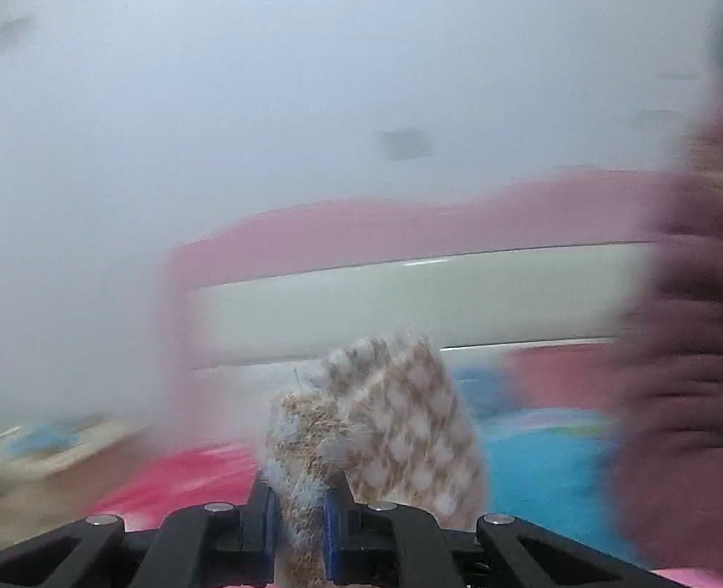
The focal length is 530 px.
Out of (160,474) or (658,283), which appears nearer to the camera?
(658,283)

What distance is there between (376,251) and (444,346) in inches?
10.20

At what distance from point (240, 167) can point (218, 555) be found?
1.26 meters

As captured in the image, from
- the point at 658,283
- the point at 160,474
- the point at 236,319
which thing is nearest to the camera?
the point at 658,283

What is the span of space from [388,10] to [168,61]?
1.928 feet

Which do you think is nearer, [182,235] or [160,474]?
[160,474]

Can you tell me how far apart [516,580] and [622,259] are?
1.15 metres

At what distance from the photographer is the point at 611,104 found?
108.3cm

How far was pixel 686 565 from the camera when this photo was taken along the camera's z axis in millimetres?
245

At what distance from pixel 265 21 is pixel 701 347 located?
1238 millimetres

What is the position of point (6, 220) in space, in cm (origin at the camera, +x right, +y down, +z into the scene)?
(-107.5, -25.8, 137.4)

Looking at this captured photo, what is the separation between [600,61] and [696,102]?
25.6 cm

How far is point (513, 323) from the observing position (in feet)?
3.70

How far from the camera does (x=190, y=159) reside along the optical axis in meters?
1.28

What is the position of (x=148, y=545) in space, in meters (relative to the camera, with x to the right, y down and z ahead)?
(-0.033, 0.040, 0.074)

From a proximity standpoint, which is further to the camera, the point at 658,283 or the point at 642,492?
the point at 658,283

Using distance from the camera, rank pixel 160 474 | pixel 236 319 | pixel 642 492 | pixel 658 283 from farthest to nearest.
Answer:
pixel 236 319
pixel 160 474
pixel 658 283
pixel 642 492

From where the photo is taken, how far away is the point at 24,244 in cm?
139.5

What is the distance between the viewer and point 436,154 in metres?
1.17

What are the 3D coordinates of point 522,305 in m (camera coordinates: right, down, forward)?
(0.348, 0.019, 1.124)

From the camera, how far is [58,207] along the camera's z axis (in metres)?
1.37

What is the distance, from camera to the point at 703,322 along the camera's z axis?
34.7 centimetres

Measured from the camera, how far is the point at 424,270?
46.33 inches
